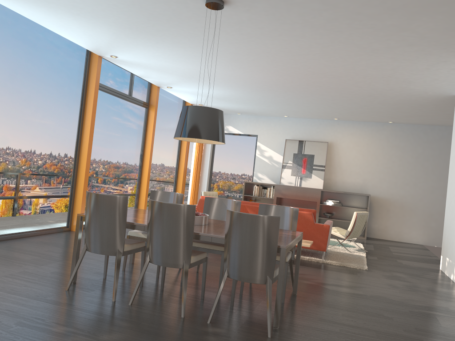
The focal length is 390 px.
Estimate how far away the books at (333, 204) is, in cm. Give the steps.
Edge pixels: (323, 203), (342, 204)
Real size ≈ 51.1 cm
Size in pixels = √((342 - 323)² + (204 - 203)²) = 19 px
Depth = focal length × real size / size in pixels = 390 × 51.1 / 19 = 1048.9 cm
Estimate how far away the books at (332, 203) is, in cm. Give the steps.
Edge pixels: (322, 203), (342, 204)
Real size ≈ 52.1 cm
Size in pixels = √((342 - 322)² + (204 - 203)²) = 20 px
Depth = focal length × real size / size in pixels = 390 × 52.1 / 20 = 1016.0 cm
